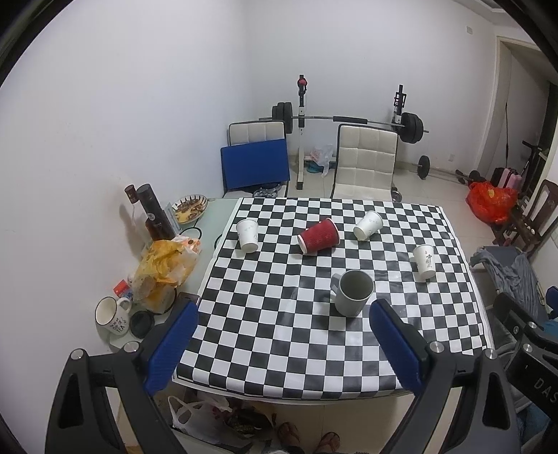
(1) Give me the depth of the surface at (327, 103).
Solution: around 2.09 m
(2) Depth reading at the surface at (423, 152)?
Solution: around 2.25 m
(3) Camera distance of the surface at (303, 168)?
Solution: around 2.49 m
